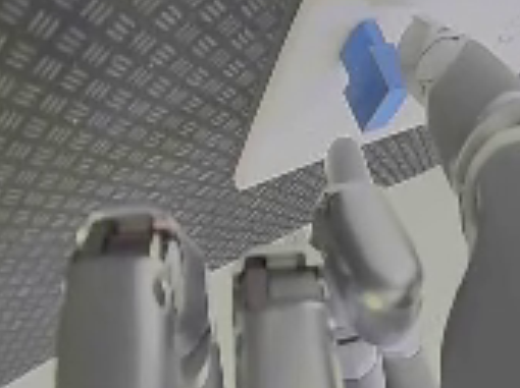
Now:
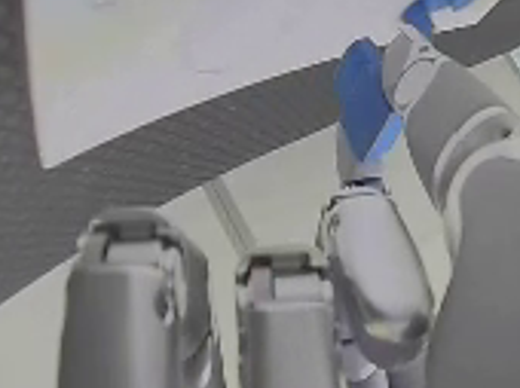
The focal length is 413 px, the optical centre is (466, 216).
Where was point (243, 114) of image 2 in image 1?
[378, 156]
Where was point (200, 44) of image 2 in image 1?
hidden
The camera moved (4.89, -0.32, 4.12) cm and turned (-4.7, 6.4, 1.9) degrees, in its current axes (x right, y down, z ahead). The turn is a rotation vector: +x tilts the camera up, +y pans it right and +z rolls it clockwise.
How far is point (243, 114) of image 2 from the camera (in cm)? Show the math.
In image 1: (378, 156)
Lens distortion: too large to triangulate
Depth by eye: about 25.0 cm
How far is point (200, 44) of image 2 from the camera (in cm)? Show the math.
In image 1: hidden, so can't triangulate
Depth by eye: about 15.3 cm
